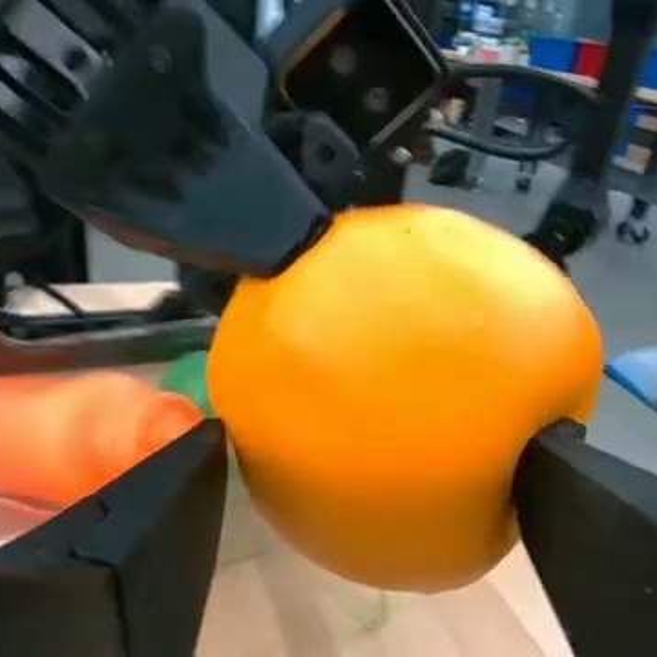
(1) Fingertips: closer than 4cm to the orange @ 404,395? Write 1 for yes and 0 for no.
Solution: 1
